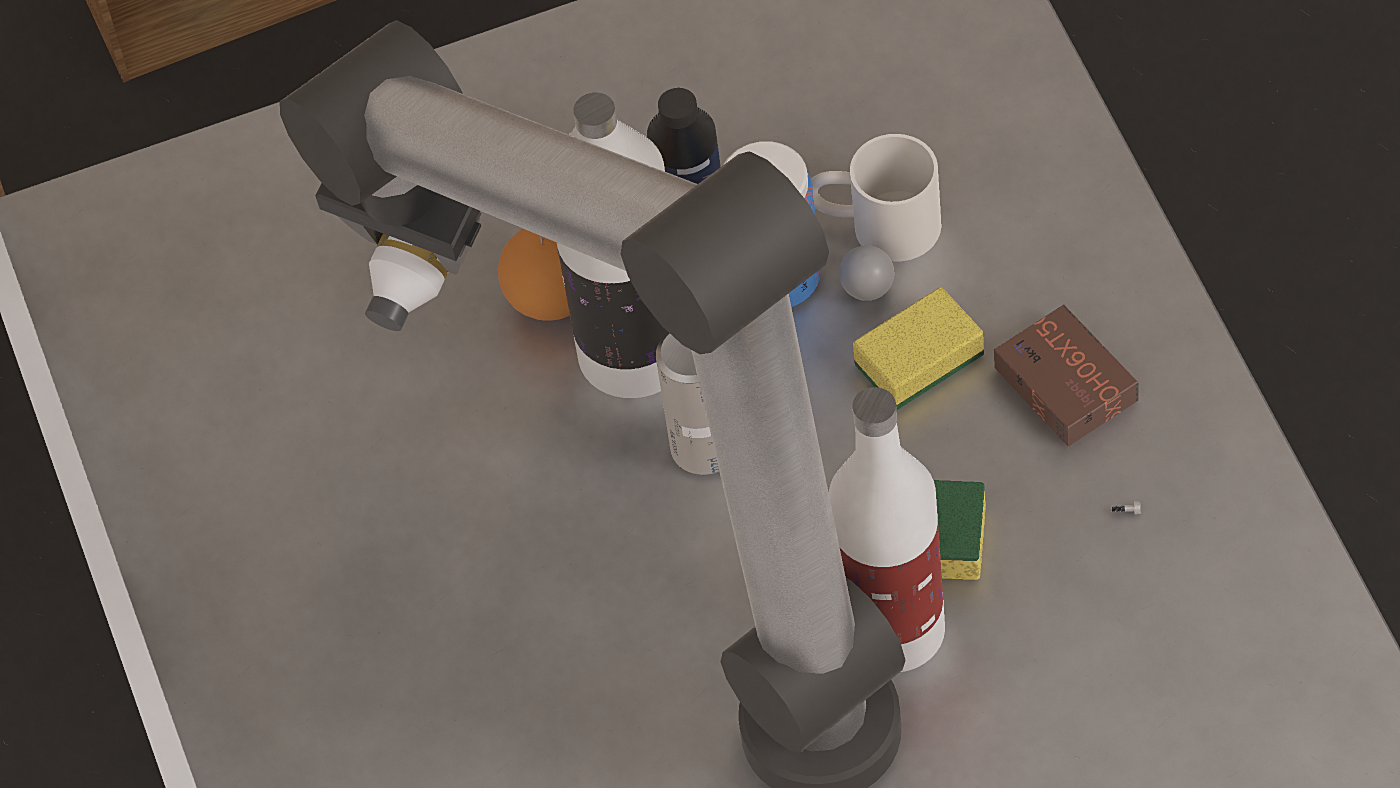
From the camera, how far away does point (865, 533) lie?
3.170 metres

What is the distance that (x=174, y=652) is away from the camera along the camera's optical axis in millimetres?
3384

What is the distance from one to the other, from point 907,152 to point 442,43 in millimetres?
1060

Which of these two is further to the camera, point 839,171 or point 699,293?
point 839,171

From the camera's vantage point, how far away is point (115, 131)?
4448 mm

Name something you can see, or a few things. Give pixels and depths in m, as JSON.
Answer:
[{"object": "box", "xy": [1066, 375], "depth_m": 3.425}, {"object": "bottle", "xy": [891, 528], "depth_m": 3.165}]

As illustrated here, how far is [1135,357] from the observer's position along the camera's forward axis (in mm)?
3461

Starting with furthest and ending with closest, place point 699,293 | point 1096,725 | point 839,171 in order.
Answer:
point 839,171
point 1096,725
point 699,293

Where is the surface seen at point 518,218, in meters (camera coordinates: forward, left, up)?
(2.966, 0.119, 0.115)

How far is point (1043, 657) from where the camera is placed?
3.322 meters

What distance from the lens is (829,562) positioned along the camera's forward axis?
308.7 cm

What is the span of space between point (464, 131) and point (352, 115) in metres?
0.109

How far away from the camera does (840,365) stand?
3.479 metres

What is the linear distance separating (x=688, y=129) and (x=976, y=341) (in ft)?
0.908

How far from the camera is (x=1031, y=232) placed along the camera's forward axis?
3.533 meters

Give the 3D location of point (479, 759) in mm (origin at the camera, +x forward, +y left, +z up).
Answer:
(3312, 162, -268)

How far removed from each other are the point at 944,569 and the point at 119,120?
4.577ft

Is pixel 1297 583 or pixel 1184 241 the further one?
pixel 1184 241
